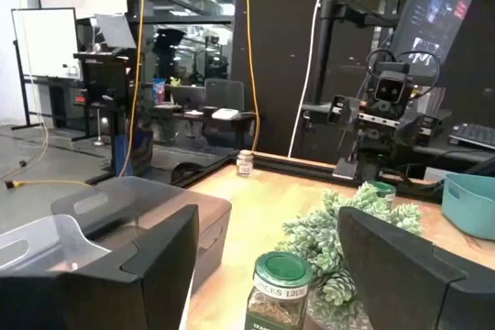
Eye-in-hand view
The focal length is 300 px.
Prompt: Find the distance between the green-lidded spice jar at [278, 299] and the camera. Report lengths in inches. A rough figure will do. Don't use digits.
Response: Nine inches.

